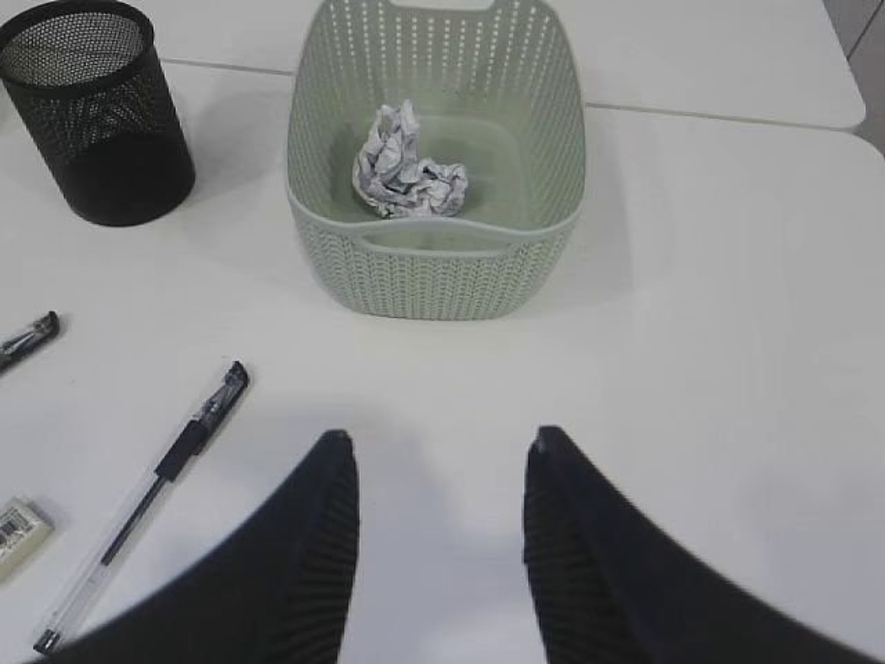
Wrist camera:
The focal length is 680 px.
Q1. I need to know whether the sage-green perforated plastic basket at column 430, row 270 is less than 500 millimetres from the hand's fingertips. (Y/N)
A1. Y

